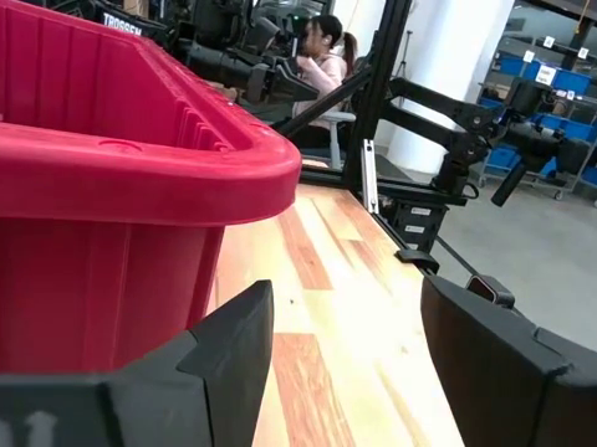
Camera-to-spot at (265, 366) range? Answer: 9.4 cm.
Could you estimate how far the spot at (443, 376) is from the camera? Answer: 9.1 cm.
How much deeper does the spot at (541, 63) sit in the image than the spot at (327, 245)? Answer: 436.2 cm.
Estimate the camera's range to the spot at (498, 46). Answer: 482.9 cm.
For my depth test, please say which of the spot at (270, 123) and the spot at (397, 338) is the farther object. Answer: The spot at (270, 123).
Please estimate how far the spot at (443, 376) lies from the spot at (265, 366). Answer: 4.1 cm.
